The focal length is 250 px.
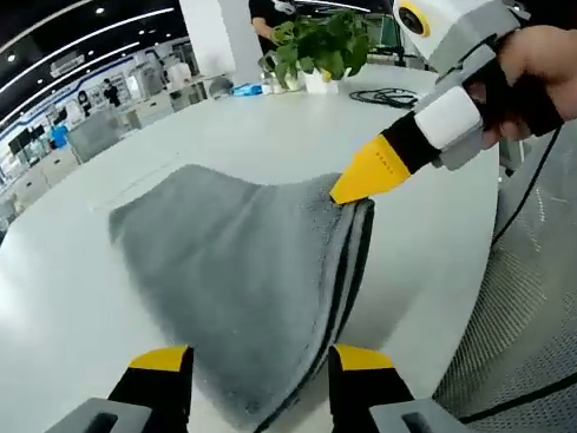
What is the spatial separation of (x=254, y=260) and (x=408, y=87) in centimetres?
92.4

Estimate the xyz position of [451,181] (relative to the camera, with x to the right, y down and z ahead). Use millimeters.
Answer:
(233, -54, 300)

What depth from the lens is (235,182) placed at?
360mm

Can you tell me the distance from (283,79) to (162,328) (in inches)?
29.96

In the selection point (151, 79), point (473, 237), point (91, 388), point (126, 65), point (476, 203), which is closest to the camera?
point (91, 388)

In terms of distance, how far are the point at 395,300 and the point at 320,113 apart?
20.34 inches

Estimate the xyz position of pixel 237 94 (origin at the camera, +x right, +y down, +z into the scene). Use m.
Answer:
(-0.212, -0.535, 0.986)

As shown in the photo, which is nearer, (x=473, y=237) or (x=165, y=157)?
(x=473, y=237)

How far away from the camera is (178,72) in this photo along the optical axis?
274.6 cm

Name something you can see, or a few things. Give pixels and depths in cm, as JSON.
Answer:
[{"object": "potted plant", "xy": [316, 48], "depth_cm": 63.0}, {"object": "grey towel", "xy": [243, 279], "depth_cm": 22.1}, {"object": "white worktop", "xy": [78, 302], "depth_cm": 22.3}]

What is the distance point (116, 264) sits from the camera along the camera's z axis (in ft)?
0.886

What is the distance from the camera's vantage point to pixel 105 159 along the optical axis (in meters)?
0.741

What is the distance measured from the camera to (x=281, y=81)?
72.1cm

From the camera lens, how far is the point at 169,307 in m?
0.209

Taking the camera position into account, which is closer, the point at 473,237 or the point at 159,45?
the point at 473,237

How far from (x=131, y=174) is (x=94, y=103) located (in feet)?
21.025

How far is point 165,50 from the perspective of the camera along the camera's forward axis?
4923 mm

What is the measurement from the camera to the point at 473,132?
0.095 metres
